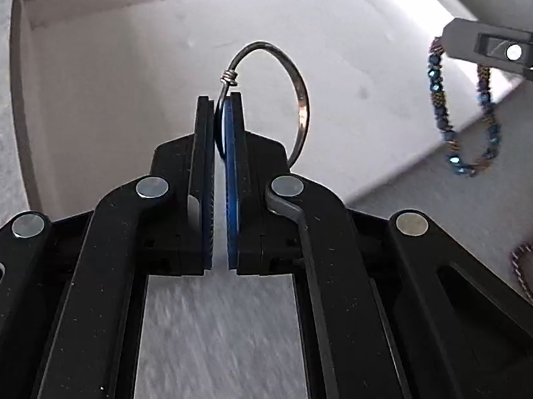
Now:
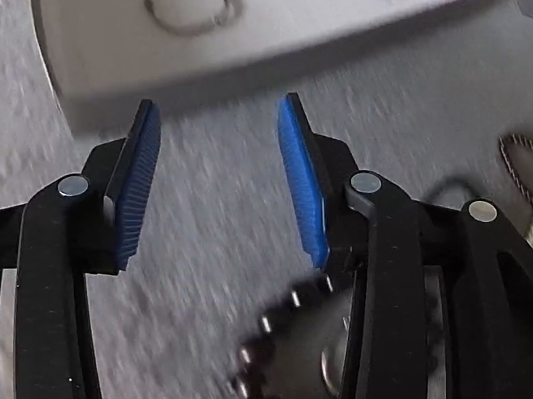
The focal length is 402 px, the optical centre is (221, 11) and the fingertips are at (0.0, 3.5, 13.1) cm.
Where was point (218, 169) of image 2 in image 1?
[231, 328]
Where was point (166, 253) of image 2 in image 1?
out of view
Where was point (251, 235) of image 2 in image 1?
[264, 386]
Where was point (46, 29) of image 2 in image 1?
[39, 183]
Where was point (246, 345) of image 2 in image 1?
out of view
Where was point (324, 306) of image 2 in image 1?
out of view
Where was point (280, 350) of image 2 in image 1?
out of view
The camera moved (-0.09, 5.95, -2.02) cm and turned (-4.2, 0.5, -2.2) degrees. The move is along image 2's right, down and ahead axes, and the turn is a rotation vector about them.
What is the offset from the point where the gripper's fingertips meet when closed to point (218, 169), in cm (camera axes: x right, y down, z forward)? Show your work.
Match in image 1: (231, 328)
Lens distortion: too large to triangulate
Depth ≈ 16.5 cm
Right of the camera ≈ -0.1 cm
Down from the camera ≈ 6.9 cm
Offset = (right, down, depth) − fingertips = (-0.1, 6.9, 16.5) − (0.0, 3.5, 13.1) = (-0.1, 3.4, 3.4) cm
Is that point where the fingertips would close? no
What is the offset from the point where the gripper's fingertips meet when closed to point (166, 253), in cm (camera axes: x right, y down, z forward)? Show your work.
Match in image 1: out of view, so can't triangulate
Depth ≈ 13.6 cm
Right of the camera ≈ -2.2 cm
Down from the camera ≈ 9.5 cm
Offset = (right, down, depth) − fingertips = (-2.2, 9.5, 13.6) − (0.0, 3.5, 13.1) = (-2.2, 6.0, 0.5) cm
Is that point where the fingertips would close? no
